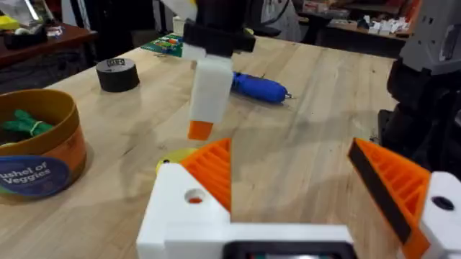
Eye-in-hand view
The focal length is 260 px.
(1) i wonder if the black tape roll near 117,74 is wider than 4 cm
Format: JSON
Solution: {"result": true}
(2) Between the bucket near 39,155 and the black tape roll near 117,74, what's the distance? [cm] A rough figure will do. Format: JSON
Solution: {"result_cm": 31}
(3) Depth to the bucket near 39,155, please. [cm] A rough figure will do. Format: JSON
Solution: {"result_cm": 30}
